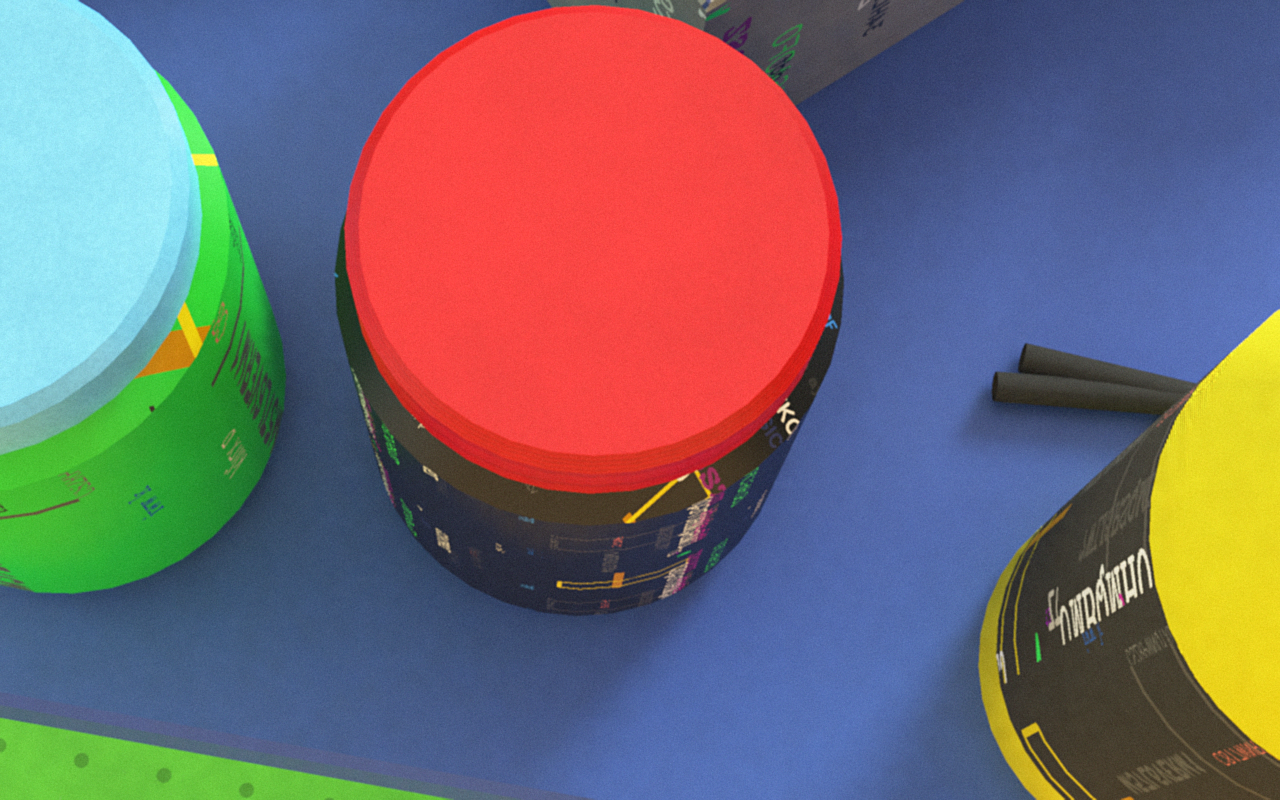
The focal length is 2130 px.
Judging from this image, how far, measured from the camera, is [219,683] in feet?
1.189

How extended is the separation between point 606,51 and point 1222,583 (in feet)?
0.356

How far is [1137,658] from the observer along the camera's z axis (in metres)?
0.281

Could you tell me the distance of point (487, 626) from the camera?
36.7cm

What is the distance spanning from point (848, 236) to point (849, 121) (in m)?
0.023

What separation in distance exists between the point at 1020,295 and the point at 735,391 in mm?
125

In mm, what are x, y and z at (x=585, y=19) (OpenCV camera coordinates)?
(-7, -52, 292)

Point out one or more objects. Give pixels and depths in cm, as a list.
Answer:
- jar [587,303]: 28.1 cm

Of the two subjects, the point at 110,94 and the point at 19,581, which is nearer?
the point at 110,94

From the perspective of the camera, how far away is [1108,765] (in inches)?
12.46

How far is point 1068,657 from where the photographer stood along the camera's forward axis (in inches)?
12.24

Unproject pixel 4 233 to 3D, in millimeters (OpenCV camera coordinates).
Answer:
(-83, -22, 279)

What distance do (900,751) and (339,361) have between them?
119 mm

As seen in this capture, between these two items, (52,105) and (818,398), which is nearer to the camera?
(52,105)

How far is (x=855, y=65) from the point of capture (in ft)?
1.301

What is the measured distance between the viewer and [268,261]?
38.3 centimetres

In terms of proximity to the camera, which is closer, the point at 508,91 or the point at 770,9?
the point at 508,91

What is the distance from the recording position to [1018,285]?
1.277 ft
